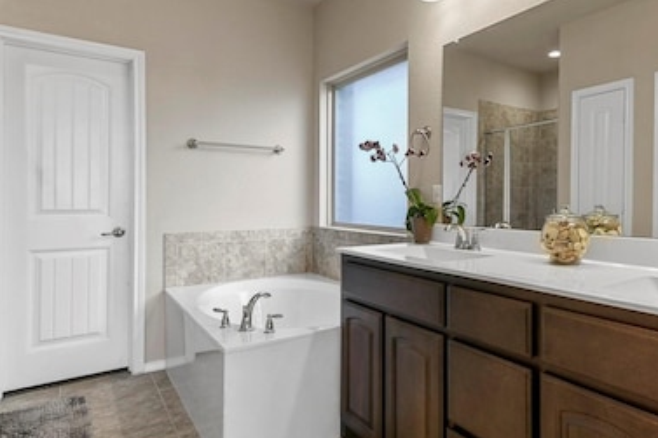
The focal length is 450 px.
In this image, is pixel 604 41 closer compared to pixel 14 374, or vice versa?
pixel 604 41

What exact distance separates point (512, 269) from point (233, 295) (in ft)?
6.93

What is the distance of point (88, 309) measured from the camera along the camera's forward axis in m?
2.98

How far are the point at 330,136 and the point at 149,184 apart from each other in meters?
1.21

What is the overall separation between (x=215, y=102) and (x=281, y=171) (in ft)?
2.07

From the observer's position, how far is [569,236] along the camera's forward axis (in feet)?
4.58

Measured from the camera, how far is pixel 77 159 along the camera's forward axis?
2911 mm

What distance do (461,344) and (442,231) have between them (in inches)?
35.0

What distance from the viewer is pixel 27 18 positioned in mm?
2719

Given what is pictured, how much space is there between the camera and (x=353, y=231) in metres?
2.96

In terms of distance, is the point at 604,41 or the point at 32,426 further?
the point at 32,426

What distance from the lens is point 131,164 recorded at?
2991 millimetres

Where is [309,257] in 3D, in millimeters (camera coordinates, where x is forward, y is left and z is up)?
(3503, 105, -279)

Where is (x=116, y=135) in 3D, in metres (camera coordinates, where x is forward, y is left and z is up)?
(2.99, 1.22, 0.51)

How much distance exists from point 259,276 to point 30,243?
1245mm

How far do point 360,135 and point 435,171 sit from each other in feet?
3.17

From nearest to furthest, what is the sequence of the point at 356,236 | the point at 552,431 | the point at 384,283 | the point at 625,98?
the point at 552,431
the point at 625,98
the point at 384,283
the point at 356,236

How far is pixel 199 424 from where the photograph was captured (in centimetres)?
220

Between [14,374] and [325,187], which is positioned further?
[325,187]

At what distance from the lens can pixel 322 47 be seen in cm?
331

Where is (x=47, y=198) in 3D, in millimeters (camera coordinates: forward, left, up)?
(2857, 1493, 128)

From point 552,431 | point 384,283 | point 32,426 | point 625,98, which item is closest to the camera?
point 552,431

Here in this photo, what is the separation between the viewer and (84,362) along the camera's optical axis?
2.98 meters
